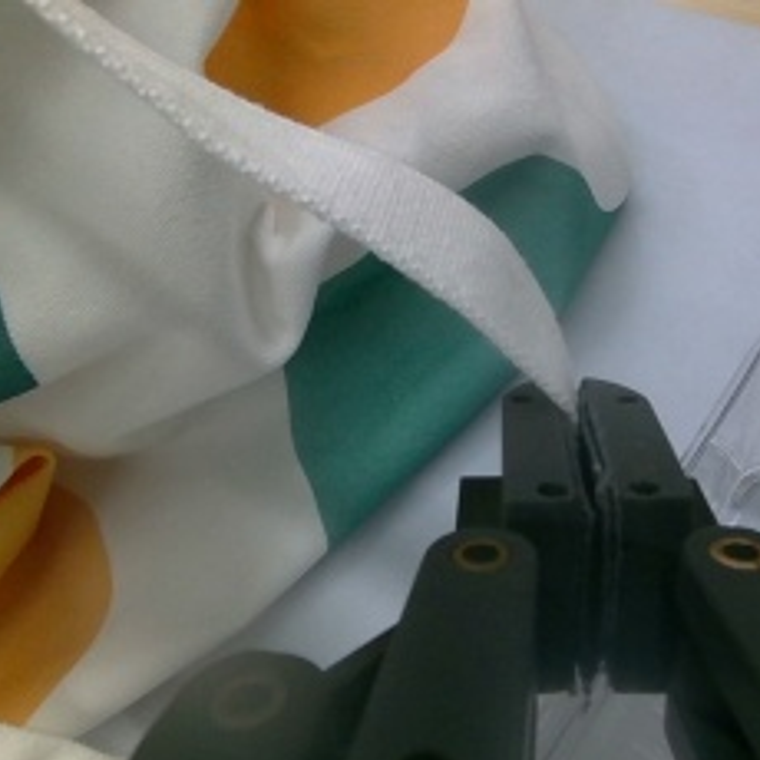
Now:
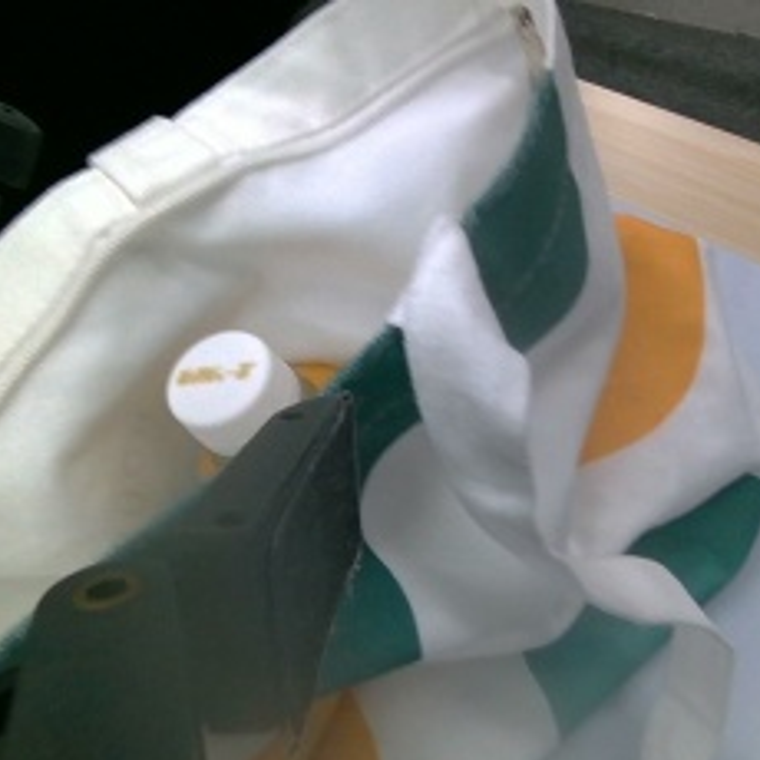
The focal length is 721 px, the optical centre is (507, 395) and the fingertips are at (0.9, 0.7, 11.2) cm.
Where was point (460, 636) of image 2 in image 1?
[90, 323]
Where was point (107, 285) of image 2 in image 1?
out of view
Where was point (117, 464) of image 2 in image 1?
out of view
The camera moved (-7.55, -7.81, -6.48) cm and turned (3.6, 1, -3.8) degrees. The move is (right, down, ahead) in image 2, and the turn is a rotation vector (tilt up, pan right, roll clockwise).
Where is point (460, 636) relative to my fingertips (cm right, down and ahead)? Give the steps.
Same point in image 1: (90, 323)
Lens distortion: small
Corrected for the turn = (90, 323) rotated by (-3.6, -1, 3.8) degrees = (80, 340)
Disparity in x = 80 - 460 = -380 px
Pixels from centre = 80 - 507 = -427 px
Depth = (focal length · move right - pixels from centre · move ahead) / disparity = (721 · (-7.55) - (-427) · (-6.48)) / (-380) = (-5443.55 - 2766.96) / (-380) = -8210.51 / (-380) = 21.6 cm
Right of the camera = (x - centre x) · depth / focal length = (460 - 507) · 21.6 / 721 = -1.4 cm
Down from the camera = (y - centre y) · depth / focal length = (636 - 395) · 21.6 / 721 = 7.2 cm
Offset = (right, down, depth) - fingertips = (-1.4, 7.2, 21.6) - (0.9, 0.7, 11.2) = (-2.3, 6.5, 10.4) cm
Between the fingers? no
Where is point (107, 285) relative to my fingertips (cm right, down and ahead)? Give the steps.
Same point in image 1: out of view, so can't triangulate
Depth by eye ≈ 18.3 cm
Right of the camera = (x - centre x) · depth / focal length = (107 - 507) · 18.3 / 721 = -10.2 cm
Down from the camera = (y - centre y) · depth / focal length = (285 - 395) · 18.3 / 721 = -2.8 cm
Offset = (right, down, depth) - fingertips = (-10.2, -2.8, 18.3) - (0.9, 0.7, 11.2) = (-11.1, -3.5, 7.1) cm
Between the fingers? no
